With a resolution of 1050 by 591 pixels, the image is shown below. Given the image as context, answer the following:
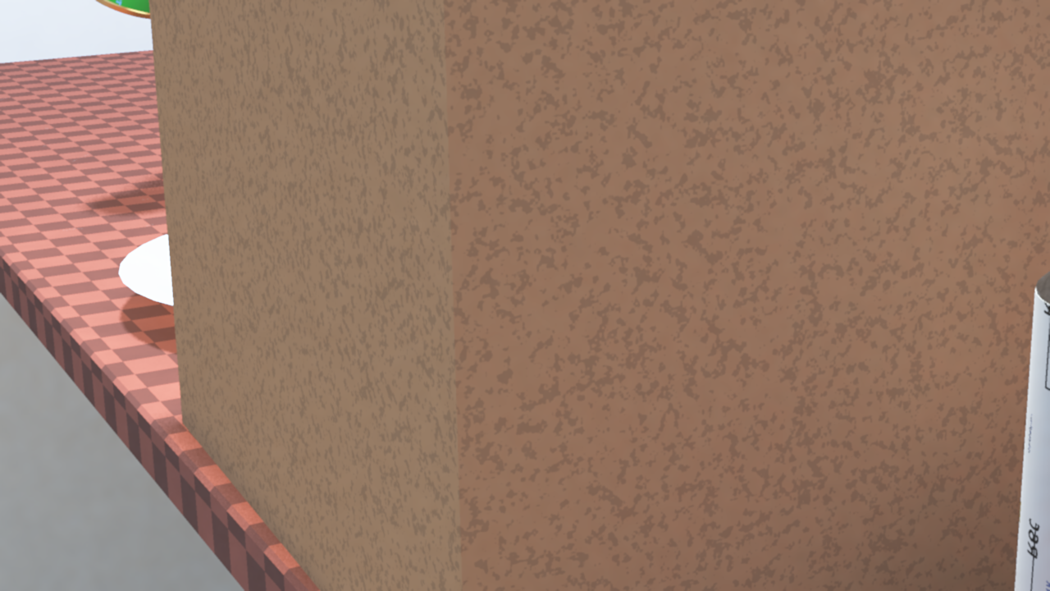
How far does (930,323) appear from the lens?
1.640 ft

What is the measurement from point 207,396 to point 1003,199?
1.074 ft

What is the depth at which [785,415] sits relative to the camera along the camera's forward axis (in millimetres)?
486

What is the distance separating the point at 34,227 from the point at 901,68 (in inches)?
28.05

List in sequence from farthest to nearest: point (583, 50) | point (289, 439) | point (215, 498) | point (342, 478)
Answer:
point (215, 498), point (289, 439), point (342, 478), point (583, 50)

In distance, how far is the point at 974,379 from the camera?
51.3 cm

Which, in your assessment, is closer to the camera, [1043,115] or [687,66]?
[687,66]

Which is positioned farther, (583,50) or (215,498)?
(215,498)

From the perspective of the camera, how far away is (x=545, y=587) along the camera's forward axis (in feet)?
1.52

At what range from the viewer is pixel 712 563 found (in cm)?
48.8

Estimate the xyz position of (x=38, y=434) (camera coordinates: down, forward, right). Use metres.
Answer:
(0.146, 1.816, -0.509)

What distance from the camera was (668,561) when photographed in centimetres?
48.1

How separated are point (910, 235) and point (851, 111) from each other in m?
0.04

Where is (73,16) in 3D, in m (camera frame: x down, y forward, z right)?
(-0.277, 1.727, -0.450)

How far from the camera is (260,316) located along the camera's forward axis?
1.954 ft

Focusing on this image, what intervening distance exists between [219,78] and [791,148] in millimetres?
227

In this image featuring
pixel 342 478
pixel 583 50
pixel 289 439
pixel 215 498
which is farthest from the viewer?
pixel 215 498

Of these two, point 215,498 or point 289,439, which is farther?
point 215,498

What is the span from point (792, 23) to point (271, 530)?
280 millimetres

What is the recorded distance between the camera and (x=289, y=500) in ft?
1.95

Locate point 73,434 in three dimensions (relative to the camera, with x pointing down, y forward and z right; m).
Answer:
(0.147, 1.834, -0.478)

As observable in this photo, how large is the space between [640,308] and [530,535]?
6.7 cm

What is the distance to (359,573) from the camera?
533 millimetres
